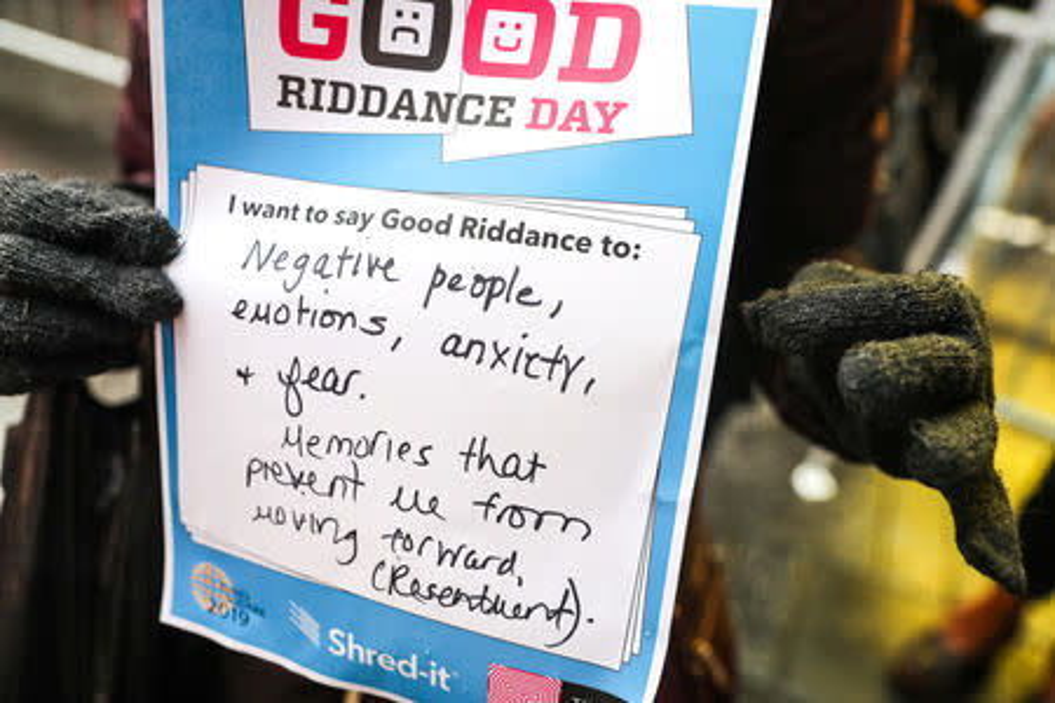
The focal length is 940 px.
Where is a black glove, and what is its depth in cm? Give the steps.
Location: (899, 387)
Edges: (805, 268), (1023, 589)
Apparent span = √((1023 − 805)² + (589 − 268)²) = 388 px
Real span ≈ 14.5 cm
Distance from the camera = focal length × real span / apparent span = 940 × 14.5 / 388 = 35.1 cm
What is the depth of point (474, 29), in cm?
39.5
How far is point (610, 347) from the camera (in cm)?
38.6
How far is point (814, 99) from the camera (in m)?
0.503
